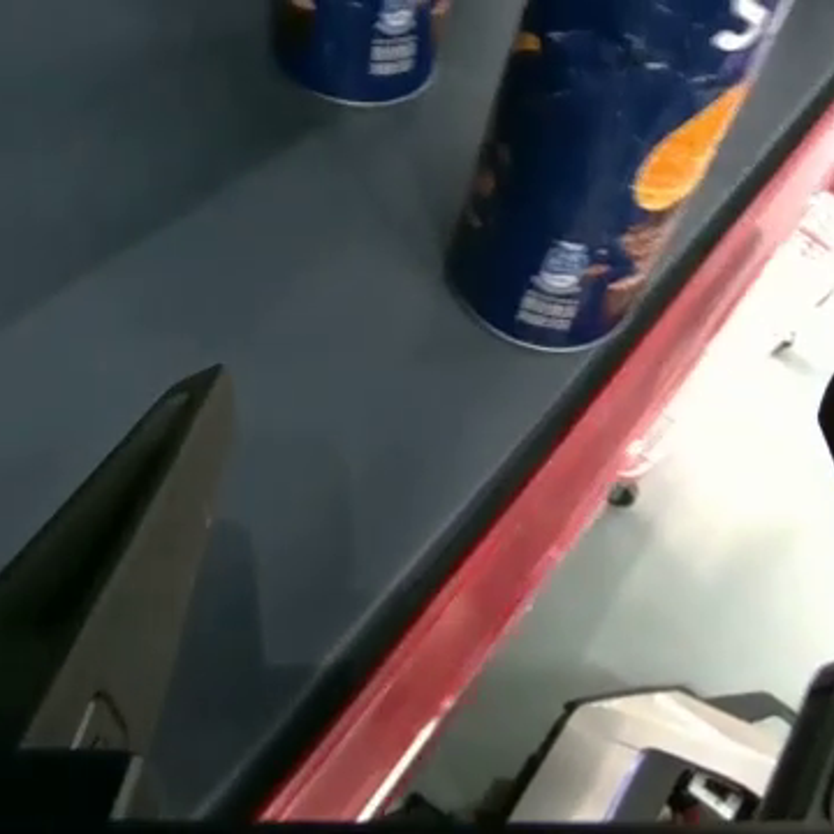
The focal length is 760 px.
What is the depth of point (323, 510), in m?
0.199
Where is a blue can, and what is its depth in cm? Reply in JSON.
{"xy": [628, 72], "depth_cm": 16.3}
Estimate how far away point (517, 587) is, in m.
0.220
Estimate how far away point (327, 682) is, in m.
0.179
